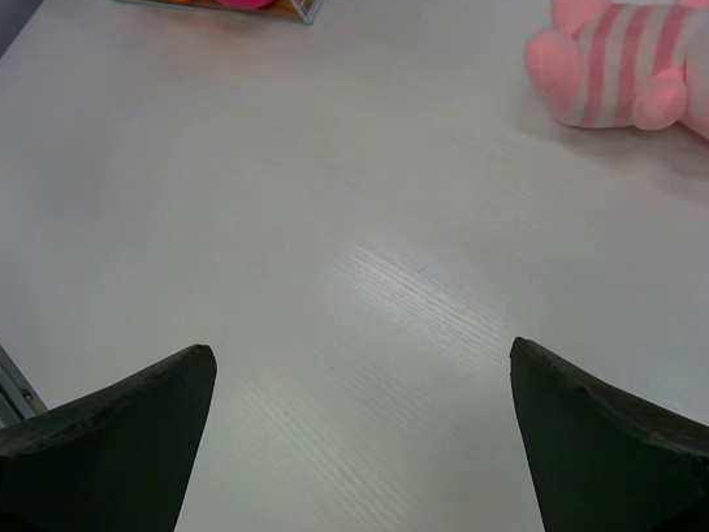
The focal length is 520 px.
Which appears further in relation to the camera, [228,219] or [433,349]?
[228,219]

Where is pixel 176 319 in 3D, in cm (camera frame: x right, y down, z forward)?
(-15.1, 4.6, 44.1)

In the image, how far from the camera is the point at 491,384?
32.5cm

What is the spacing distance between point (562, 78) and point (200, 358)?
270 millimetres

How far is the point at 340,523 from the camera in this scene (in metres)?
0.334

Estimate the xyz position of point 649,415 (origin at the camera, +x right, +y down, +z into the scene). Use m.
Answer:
(0.051, 0.026, 0.085)

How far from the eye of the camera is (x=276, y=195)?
1.449ft

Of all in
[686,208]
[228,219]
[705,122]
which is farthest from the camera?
[228,219]

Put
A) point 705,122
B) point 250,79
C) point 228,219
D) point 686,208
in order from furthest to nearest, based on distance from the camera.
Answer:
point 250,79 > point 228,219 > point 686,208 > point 705,122

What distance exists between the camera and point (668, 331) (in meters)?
0.296

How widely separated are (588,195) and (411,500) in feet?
0.761

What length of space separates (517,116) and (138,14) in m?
0.460

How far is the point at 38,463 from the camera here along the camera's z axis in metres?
0.074

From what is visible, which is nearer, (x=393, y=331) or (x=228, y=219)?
(x=393, y=331)

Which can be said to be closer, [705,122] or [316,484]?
[705,122]

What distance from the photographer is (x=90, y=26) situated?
0.630 meters

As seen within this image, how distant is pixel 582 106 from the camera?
1.025 ft

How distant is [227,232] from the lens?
45.0cm

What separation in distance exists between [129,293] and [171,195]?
0.097m

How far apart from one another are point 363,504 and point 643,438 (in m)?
0.292

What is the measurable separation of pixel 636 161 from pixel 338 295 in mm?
226

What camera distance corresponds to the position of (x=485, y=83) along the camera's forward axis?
39.8cm

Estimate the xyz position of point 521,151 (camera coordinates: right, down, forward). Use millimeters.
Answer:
(120, -82, 369)
